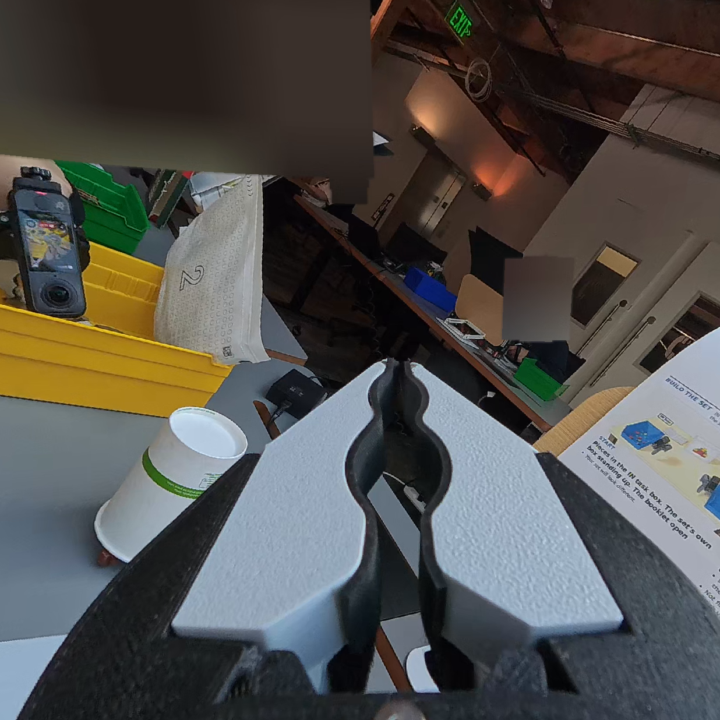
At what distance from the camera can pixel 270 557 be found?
0.073 m

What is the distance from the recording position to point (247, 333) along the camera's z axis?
0.531m

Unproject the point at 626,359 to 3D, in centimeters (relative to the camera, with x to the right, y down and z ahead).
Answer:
(255.8, 1.2, 426.5)

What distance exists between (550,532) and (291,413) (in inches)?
26.74

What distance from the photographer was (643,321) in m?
4.248

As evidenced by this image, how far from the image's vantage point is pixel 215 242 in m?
0.612

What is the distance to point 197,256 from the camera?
620 mm

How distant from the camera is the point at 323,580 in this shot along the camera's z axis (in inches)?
2.69

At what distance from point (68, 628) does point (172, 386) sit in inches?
10.57

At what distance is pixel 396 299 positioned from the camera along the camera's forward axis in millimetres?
2577

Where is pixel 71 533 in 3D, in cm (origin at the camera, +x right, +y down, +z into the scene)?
(-22.8, 14.2, 38.8)

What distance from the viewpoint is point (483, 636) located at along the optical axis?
6.3 centimetres

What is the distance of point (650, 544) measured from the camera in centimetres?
6.9

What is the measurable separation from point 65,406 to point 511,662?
55.5 cm

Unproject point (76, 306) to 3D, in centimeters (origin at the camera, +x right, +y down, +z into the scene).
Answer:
(-26.2, -4.5, 47.6)
